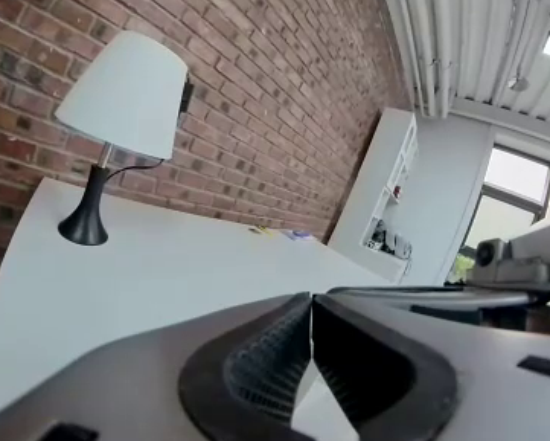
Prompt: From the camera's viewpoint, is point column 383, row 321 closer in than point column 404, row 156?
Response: yep

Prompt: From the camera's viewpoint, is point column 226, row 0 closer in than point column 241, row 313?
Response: nope

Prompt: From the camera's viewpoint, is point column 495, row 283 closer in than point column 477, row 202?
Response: yep

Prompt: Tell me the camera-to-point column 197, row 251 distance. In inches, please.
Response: roughly 23.7 inches

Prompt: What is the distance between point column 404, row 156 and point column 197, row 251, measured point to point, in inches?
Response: roughly 75.5 inches

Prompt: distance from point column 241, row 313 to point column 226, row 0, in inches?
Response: roughly 36.4 inches

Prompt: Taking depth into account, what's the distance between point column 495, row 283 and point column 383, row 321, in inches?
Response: roughly 4.1 inches

